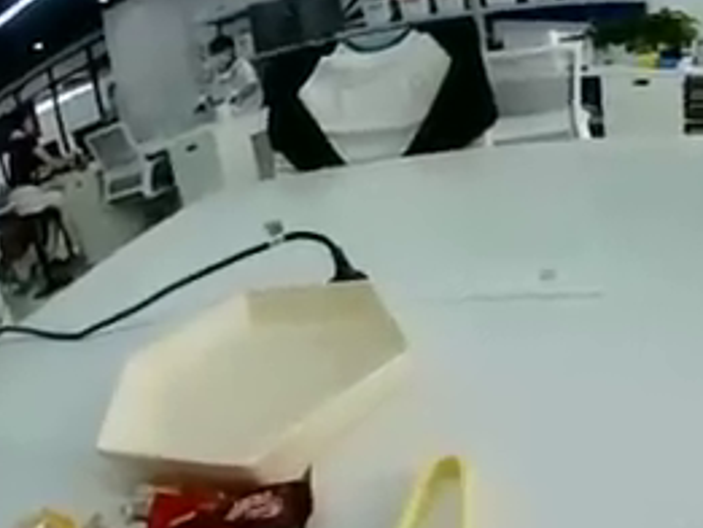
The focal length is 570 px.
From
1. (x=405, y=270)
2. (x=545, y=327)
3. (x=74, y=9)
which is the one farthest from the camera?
(x=74, y=9)

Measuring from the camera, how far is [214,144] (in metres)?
3.300

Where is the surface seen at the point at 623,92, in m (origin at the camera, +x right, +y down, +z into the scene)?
(1.194, -0.834, 2.322)

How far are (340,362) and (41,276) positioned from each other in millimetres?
4606

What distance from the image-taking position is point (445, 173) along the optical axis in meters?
0.838

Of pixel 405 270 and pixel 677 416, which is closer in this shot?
pixel 677 416

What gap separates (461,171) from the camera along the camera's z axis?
0.846 m

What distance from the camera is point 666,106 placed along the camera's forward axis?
2.245m

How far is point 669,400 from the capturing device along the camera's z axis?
257 mm

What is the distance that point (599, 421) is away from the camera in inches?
10.15

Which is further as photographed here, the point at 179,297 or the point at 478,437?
the point at 179,297

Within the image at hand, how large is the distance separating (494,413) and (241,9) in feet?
18.692

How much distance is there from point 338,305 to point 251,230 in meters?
0.399

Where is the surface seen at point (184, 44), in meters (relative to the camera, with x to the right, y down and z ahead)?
(-1.793, -2.261, 5.380)

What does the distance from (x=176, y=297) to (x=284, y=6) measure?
3.512 m

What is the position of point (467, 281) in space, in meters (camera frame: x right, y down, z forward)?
(0.094, 0.014, 0.455)

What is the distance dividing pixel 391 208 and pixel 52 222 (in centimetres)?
418.9

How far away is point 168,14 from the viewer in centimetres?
529.5

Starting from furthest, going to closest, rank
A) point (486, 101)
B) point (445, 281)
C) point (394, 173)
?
point (486, 101)
point (394, 173)
point (445, 281)

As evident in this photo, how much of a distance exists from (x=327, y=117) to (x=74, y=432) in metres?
0.884

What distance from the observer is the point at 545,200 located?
615 millimetres

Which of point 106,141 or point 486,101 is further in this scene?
point 106,141

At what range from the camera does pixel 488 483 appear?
241mm
